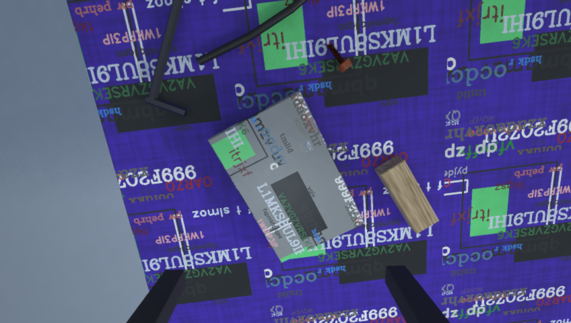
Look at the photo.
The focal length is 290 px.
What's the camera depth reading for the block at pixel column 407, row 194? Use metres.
0.256 metres
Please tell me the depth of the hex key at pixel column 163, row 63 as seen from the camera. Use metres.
0.233 metres
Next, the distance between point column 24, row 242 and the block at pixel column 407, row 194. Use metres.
1.293 metres
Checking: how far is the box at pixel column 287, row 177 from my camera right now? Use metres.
0.244 metres
